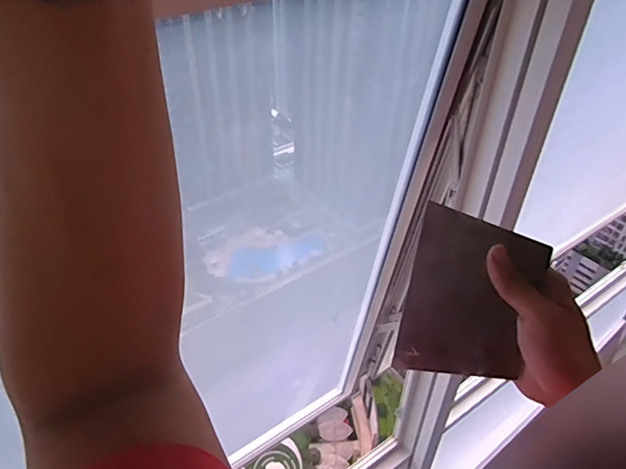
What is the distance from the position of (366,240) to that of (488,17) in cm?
79.9

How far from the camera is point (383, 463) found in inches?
47.15

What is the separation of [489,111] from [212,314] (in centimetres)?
95.8

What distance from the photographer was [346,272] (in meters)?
1.405

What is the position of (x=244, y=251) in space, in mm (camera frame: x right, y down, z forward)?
(-189, 48, 1346)

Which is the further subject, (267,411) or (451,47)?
(267,411)

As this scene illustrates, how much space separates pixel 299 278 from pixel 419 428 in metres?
0.506

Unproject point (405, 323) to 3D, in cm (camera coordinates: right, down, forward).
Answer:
(7.7, 7.5, 41.5)

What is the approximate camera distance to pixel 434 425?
119.2 cm

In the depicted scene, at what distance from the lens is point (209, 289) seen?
4.405 feet

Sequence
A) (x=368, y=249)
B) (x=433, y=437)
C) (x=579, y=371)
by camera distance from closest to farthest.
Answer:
(x=579, y=371), (x=433, y=437), (x=368, y=249)

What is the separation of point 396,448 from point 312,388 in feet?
1.080

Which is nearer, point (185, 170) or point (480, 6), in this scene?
point (480, 6)

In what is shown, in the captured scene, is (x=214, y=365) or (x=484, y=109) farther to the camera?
(x=214, y=365)

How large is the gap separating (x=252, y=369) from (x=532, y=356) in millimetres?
1149

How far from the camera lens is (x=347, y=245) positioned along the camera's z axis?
1.408 meters

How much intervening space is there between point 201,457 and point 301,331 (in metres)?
1.257

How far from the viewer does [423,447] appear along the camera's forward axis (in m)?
1.214

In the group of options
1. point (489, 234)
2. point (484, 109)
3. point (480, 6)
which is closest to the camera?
point (489, 234)

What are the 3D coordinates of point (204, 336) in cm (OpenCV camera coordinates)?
(-30.9, 29.0, 137.8)

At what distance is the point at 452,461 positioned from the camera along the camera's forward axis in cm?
177.5

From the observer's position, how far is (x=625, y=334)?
2205 mm

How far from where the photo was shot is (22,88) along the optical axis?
0.160 metres
